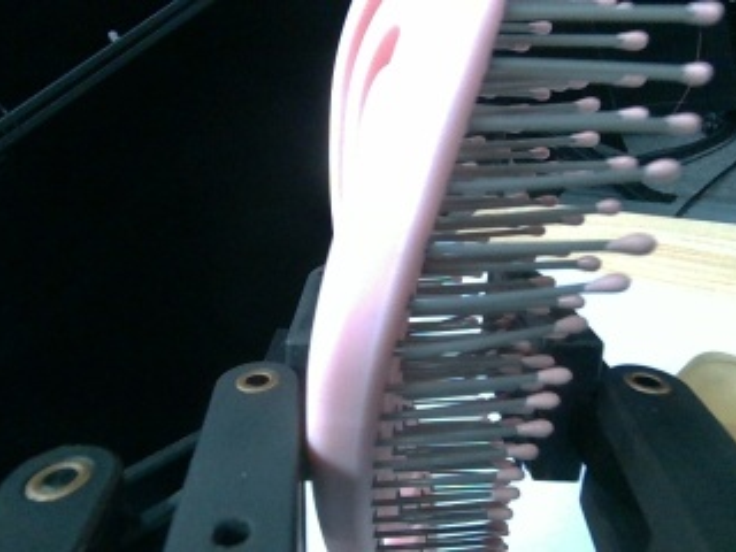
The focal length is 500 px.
The vector from the pink brush near [373, 242] to the spot at pixel [704, 102] has a length of 1628mm.
In this image, the depth of the spot at pixel [704, 102] is roughly 1328mm.
Straight-line distance, the spot at pixel [150, 86] to the spot at pixel [562, 495]: 936mm.
